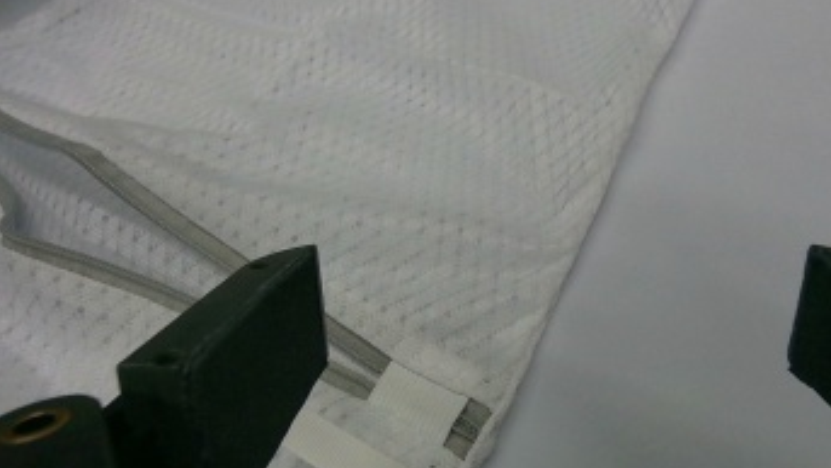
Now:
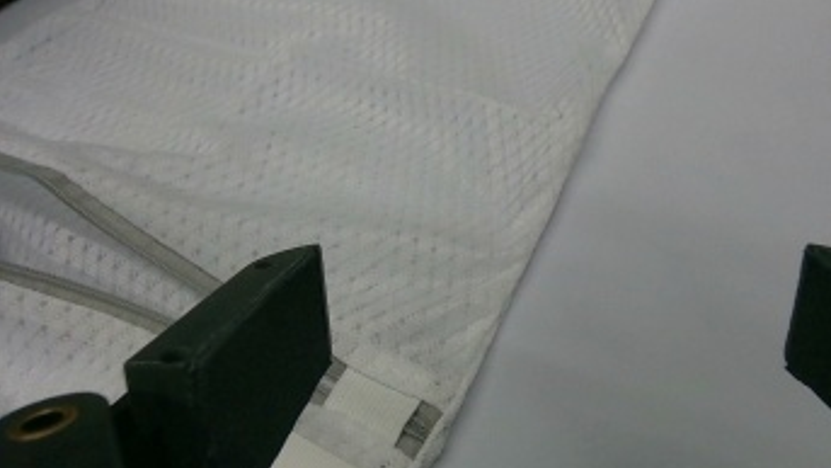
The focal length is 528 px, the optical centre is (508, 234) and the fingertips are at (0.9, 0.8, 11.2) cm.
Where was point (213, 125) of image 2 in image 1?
[246, 103]
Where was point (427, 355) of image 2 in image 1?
[474, 350]
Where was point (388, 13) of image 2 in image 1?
out of view
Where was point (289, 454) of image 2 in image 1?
[336, 451]
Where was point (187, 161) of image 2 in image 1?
[222, 140]
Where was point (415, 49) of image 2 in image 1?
[455, 29]
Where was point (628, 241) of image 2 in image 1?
[680, 236]
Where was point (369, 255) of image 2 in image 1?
[412, 244]
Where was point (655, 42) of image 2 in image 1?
[704, 27]
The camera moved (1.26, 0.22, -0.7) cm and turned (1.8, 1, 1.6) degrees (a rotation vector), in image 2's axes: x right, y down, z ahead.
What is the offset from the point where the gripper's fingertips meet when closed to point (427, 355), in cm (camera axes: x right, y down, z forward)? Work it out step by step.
Same point in image 1: (474, 350)
Lens distortion: small
Without the rotation = (474, 350) rotated by (-1.8, -1, -1.6) degrees = (468, 369)
Disparity in x = 468 - 427 = 41 px
Pixels from centre = 468 - 508 = -40 px
Depth = (focal length · move right - pixels from centre · move ahead) / disparity = (528 · 1.26 - (-40) · (-0.7)) / 41 = (665.28 - 28) / 41 = 637.28 / 41 = 15.5 cm
Right of the camera = (x - centre x) · depth / focal length = (427 - 508) · 15.5 / 528 = -2.4 cm
Down from the camera = (y - centre y) · depth / focal length = (355 - 234) · 15.5 / 528 = 3.6 cm
From the fingertips = (right, down, depth) - fingertips = (-2.4, 3.6, 15.5) - (0.9, 0.8, 11.2) = (-3.3, 2.8, 4.3) cm
Between the fingers? no
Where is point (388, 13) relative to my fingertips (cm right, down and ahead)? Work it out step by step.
Same point in image 1: out of view, so can't triangulate
Depth ≈ 26.1 cm
Right of the camera = (x - centre x) · depth / focal length = (388 - 508) · 26.1 / 528 = -5.9 cm
Down from the camera = (y - centre y) · depth / focal length = (13 - 234) · 26.1 / 528 = -10.9 cm
From the fingertips = (right, down, depth) - fingertips = (-5.9, -10.9, 26.1) - (0.9, 0.8, 11.2) = (-6.8, -11.7, 14.9) cm
Between the fingers? no
